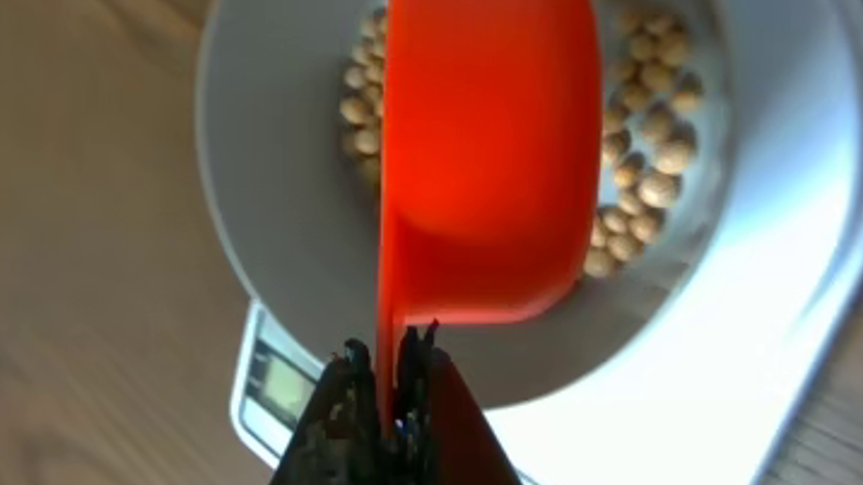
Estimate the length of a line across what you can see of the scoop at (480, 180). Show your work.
Physical size ≈ 2.6 cm
Edges: (384, 177), (596, 184)
Size in pixels = √((596 − 384)² + (184 − 177)²) = 212 px
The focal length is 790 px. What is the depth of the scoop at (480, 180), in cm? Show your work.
Distance = focal length × physical size ÷ size in pixels = 790 × 2.6 ÷ 212 = 9.7 cm
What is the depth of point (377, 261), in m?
0.194
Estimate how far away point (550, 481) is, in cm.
20.4
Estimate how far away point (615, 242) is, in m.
0.165
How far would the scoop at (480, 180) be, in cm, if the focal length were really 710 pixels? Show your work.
Distance = focal length × physical size ÷ size in pixels = 710 × 2.6 ÷ 212 = 8.7 cm
